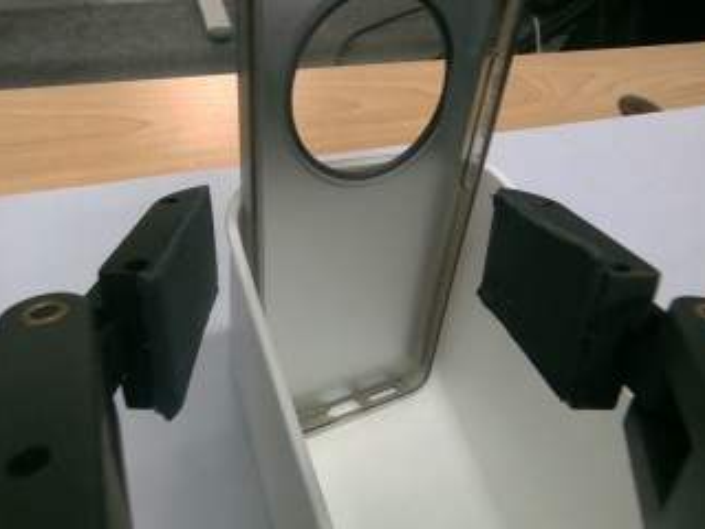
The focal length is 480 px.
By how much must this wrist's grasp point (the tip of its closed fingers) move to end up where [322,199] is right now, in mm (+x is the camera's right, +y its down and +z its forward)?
(-7, -15, 35)

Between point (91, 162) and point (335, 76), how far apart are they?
7.13 inches

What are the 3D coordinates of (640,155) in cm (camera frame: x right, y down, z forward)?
(20.7, -7.9, 35.7)

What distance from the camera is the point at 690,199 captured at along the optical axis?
0.345 metres

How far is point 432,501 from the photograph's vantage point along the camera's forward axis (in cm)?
19.4

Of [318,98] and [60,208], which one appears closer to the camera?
[60,208]

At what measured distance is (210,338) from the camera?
20.6cm

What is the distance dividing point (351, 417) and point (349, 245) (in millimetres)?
81

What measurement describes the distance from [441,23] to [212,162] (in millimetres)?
185

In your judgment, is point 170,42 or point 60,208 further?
point 170,42

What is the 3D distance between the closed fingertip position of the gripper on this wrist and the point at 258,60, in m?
0.047

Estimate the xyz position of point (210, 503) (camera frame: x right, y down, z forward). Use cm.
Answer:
(-5.3, 8.9, 17.4)

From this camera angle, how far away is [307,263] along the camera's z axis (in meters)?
0.154

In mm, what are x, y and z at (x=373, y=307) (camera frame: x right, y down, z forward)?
(8, 16, 183)

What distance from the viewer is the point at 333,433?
19.8 cm

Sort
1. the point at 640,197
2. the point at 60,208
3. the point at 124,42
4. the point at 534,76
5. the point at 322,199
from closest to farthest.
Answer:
1. the point at 322,199
2. the point at 60,208
3. the point at 640,197
4. the point at 534,76
5. the point at 124,42

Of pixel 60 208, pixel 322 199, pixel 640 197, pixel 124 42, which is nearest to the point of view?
pixel 322 199

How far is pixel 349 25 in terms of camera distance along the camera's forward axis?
4.679ft

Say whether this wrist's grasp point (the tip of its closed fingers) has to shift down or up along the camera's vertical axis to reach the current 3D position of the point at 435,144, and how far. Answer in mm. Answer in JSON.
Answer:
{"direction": "up", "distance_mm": 34}

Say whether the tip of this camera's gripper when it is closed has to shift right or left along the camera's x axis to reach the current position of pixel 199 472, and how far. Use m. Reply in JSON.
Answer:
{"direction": "left", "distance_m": 0.056}

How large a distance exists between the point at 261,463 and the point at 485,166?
132 millimetres

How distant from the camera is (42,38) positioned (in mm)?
1125

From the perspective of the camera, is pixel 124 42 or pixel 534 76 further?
pixel 124 42

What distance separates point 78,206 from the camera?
0.732ft

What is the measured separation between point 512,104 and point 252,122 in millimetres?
322

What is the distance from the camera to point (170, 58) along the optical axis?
1.201 m

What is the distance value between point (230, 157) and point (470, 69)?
18.2 cm
